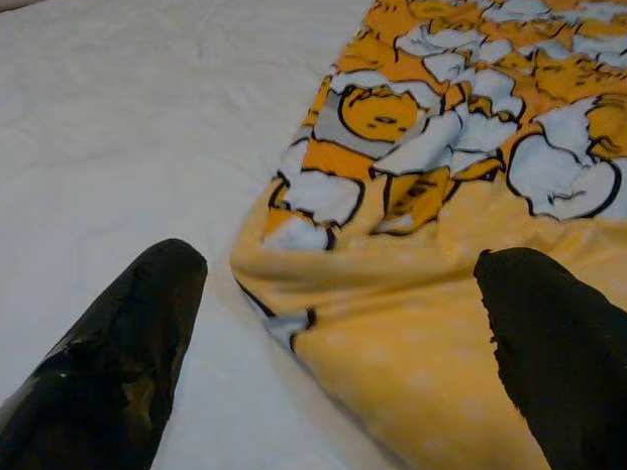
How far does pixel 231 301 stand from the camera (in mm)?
284

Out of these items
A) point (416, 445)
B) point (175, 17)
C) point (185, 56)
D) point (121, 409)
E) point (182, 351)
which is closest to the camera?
point (121, 409)

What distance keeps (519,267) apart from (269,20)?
849mm

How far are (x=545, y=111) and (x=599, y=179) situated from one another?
14.9 cm

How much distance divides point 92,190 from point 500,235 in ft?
1.173

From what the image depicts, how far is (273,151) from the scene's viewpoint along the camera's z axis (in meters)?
0.438

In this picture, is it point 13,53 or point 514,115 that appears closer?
point 514,115

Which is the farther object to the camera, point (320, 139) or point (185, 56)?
point (185, 56)

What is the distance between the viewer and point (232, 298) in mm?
286

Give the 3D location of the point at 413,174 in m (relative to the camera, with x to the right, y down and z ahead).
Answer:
(0.087, -0.052, 0.357)

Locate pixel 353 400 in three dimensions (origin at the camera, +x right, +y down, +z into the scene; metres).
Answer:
(0.020, 0.083, 0.206)

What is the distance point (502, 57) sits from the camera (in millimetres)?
626

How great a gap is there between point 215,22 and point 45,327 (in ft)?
2.308

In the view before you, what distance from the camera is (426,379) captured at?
19.1 centimetres

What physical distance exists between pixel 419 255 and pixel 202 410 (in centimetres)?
15.4

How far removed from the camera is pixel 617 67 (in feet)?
1.989

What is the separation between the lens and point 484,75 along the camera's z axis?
0.555 metres

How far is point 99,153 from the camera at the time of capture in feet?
1.422

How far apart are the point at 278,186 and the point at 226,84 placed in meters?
0.268

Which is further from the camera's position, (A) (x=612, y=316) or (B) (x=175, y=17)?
(B) (x=175, y=17)

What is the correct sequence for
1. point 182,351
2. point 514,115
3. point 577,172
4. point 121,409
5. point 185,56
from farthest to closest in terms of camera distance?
point 185,56, point 514,115, point 577,172, point 182,351, point 121,409

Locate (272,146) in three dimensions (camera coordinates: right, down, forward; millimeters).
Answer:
(-45, -96, 445)

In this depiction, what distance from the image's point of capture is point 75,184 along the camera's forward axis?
1.283ft
